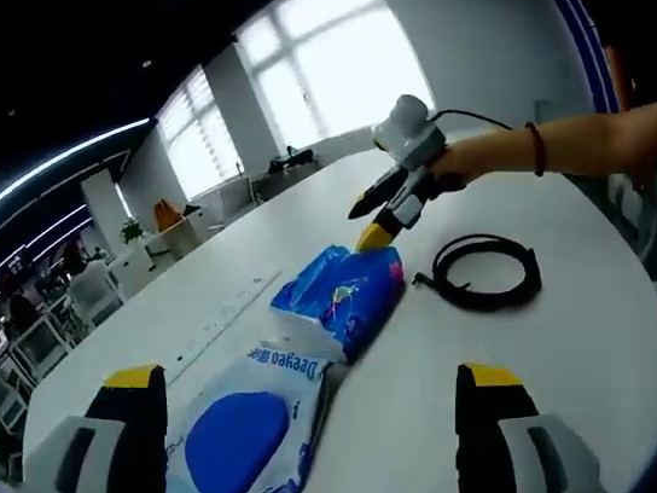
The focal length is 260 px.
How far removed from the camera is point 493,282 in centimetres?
23.8

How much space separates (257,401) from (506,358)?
21.4cm

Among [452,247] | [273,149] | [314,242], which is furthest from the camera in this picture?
[273,149]

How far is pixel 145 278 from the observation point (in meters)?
2.258

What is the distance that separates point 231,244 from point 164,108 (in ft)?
14.268

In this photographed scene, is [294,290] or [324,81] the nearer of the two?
[294,290]

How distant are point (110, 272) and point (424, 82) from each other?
3361 millimetres

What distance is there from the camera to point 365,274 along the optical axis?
10.39 inches

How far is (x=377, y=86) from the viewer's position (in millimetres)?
2005

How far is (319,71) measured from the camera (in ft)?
7.085

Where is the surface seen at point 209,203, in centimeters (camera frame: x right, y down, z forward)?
(-160.1, -58.4, 317.0)

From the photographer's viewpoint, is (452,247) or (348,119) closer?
(452,247)

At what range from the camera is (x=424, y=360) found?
194mm

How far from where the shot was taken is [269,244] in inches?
24.09

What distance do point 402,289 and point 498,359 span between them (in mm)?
147

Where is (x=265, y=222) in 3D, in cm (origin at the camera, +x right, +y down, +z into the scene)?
(-21.1, -7.9, 83.6)

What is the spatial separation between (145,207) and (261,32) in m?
4.423

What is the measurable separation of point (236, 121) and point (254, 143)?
0.414m

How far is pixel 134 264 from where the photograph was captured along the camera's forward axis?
216.5 cm

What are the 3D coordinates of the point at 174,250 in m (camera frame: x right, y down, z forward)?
(-1.874, 0.048, 2.728)

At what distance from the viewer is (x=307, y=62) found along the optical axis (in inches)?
84.57

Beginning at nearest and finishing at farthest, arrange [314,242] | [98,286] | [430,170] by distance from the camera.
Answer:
[430,170] → [314,242] → [98,286]

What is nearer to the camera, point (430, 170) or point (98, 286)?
point (430, 170)
